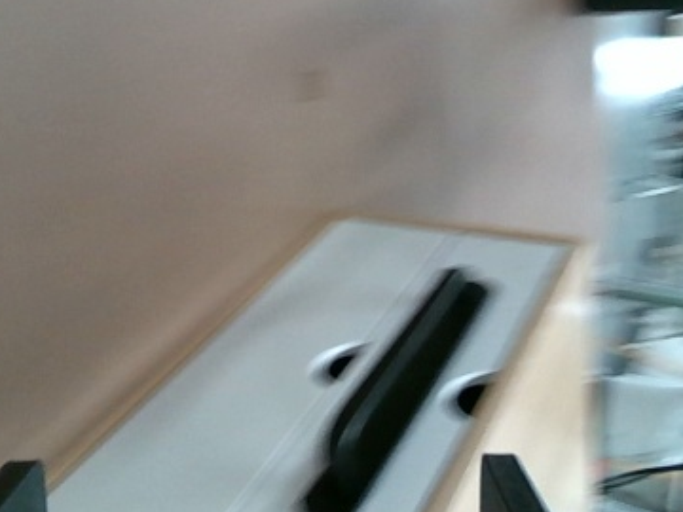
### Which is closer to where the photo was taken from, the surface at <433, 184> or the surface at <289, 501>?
surface at <289, 501>

